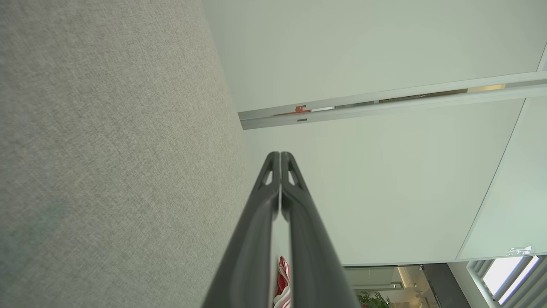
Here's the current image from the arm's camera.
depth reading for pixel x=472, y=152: 29.1 in
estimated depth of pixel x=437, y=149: 29.5 in
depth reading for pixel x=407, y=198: 34.3 in
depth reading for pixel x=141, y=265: 6.6 in
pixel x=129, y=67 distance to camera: 6.9 in
